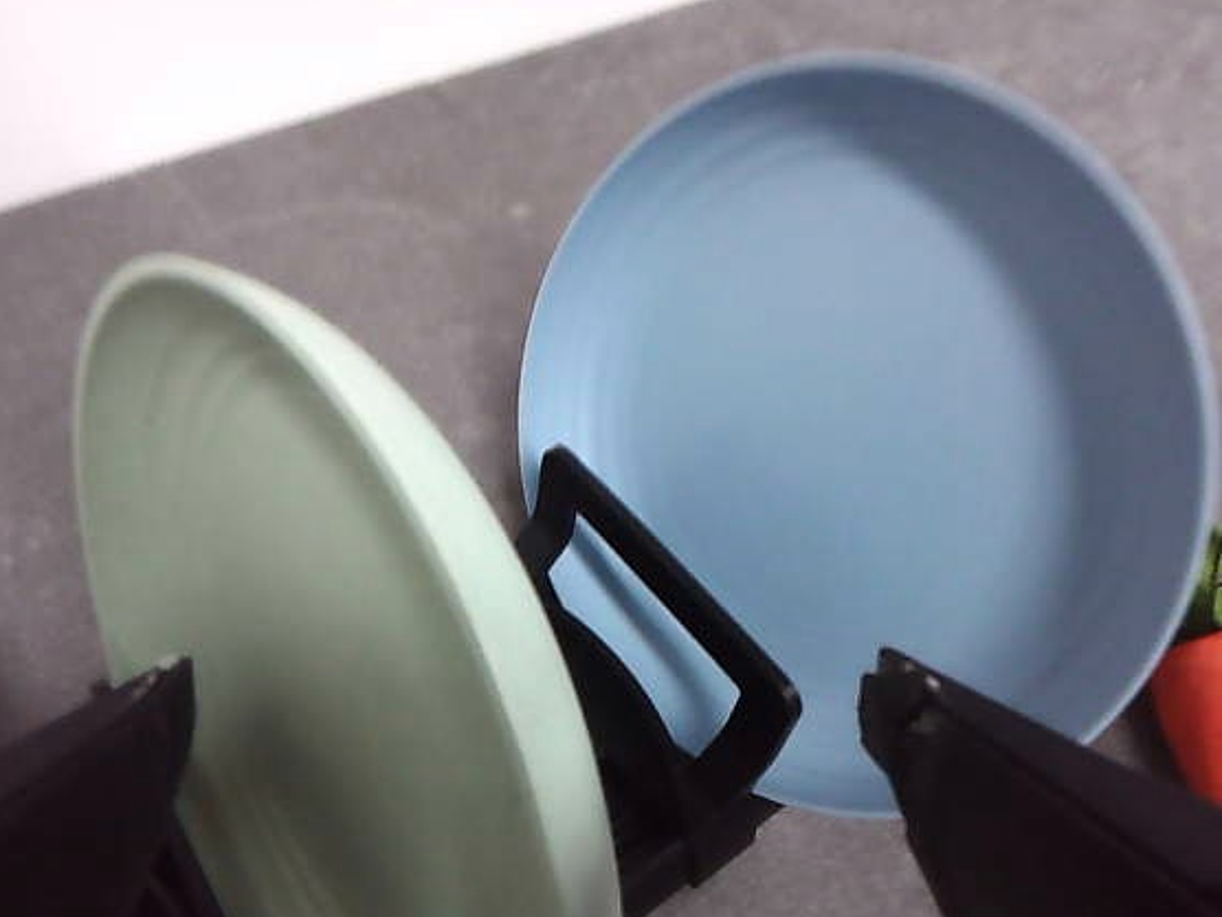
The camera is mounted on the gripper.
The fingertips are 183 millimeters off the table.
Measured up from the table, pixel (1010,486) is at 113 millimeters.
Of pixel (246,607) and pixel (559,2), pixel (246,607) is higher.
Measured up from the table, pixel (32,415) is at 0 millimeters.
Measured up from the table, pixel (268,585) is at 112 millimeters.
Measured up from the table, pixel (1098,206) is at 175 millimeters.
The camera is 302 millimeters above the table.
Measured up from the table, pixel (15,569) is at 0 millimeters.
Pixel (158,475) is 111 millimeters above the table.
